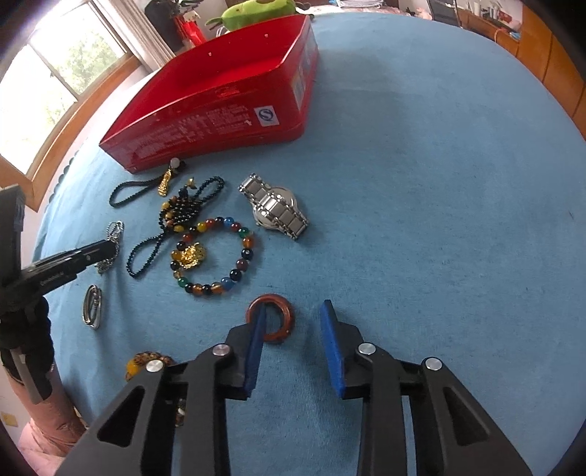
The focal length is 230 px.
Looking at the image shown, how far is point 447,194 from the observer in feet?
0.418

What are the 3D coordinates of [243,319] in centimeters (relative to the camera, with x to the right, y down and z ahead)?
(-3.1, 4.4, 13.6)

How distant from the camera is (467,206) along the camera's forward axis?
121 millimetres

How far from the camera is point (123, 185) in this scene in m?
0.229

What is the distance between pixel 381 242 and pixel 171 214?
15.9 centimetres

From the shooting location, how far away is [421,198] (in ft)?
0.431

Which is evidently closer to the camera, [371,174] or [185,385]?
[185,385]

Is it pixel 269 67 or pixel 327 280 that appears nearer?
pixel 327 280

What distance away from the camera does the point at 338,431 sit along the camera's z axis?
99 millimetres

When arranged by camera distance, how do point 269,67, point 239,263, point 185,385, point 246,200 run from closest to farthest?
point 185,385 < point 239,263 < point 246,200 < point 269,67

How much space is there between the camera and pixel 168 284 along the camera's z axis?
0.159 meters

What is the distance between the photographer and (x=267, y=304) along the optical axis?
136 millimetres

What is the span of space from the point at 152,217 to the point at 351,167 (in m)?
0.186

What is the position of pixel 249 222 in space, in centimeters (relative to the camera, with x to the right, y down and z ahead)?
(-3.0, -2.0, 15.8)

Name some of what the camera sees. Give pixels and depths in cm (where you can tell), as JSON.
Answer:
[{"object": "steel-band watch", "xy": [274, 210]}, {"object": "gold ornament", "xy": [192, 256], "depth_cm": 15.3}, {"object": "green plush toy", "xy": [256, 13]}, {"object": "amber bead bracelet", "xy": [141, 360]}, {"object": "reddish-brown ring", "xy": [273, 318]}]

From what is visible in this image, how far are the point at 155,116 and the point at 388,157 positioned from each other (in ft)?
0.653

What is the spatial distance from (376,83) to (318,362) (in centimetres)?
26.2

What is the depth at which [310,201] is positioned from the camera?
0.151 metres
